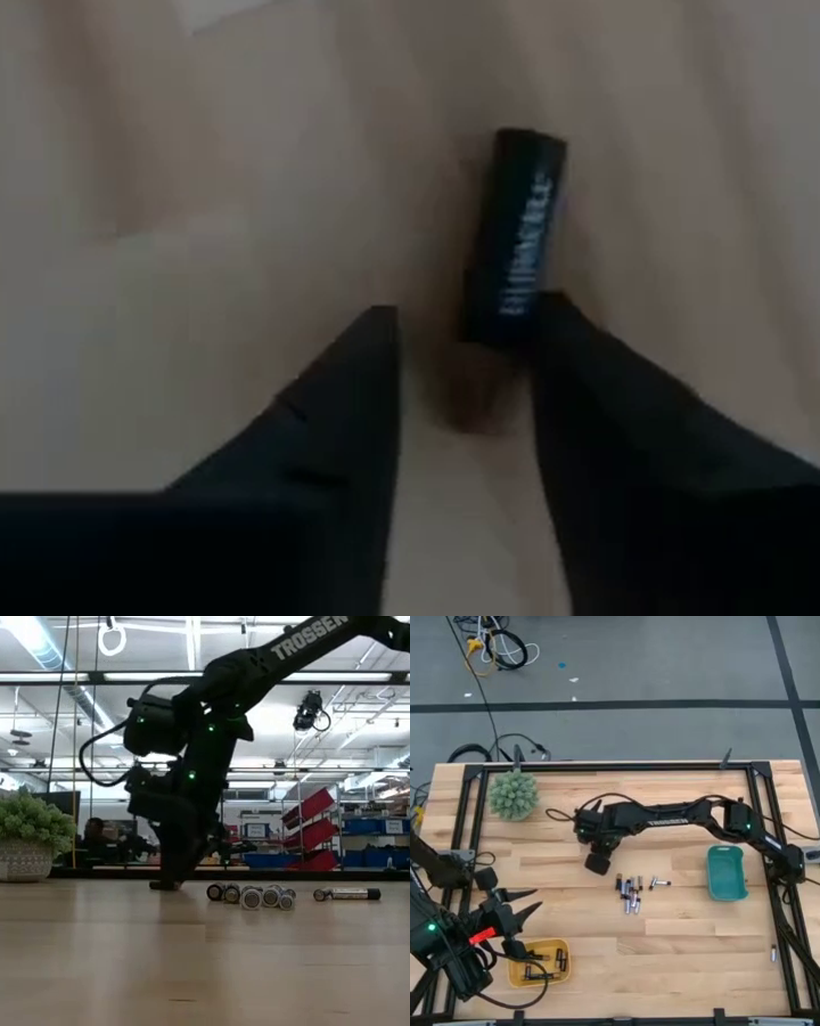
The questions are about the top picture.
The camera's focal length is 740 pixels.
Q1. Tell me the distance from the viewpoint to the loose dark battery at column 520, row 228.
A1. 9 cm.

